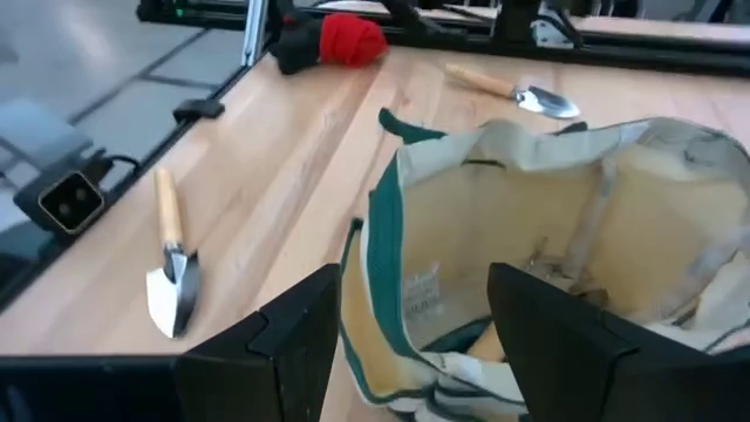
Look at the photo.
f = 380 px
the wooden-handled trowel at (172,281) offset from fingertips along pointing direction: 0.16 m
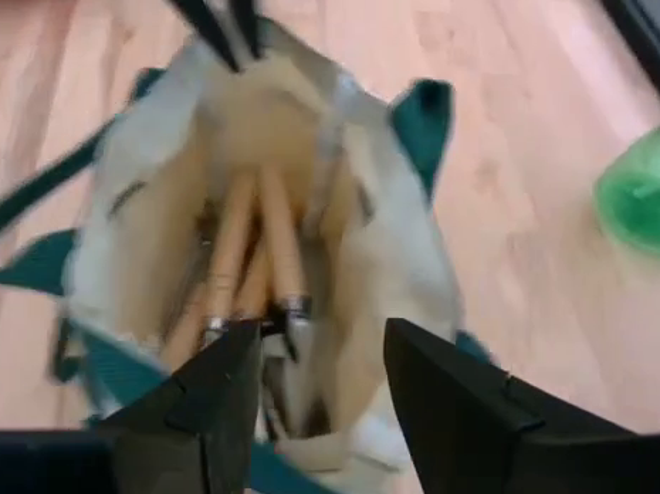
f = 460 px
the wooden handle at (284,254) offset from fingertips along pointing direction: 0.14 m
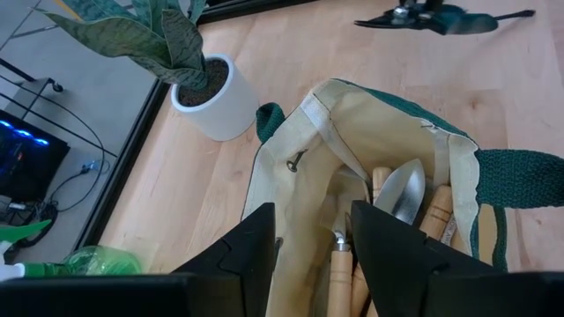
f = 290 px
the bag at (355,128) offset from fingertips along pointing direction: 0.12 m
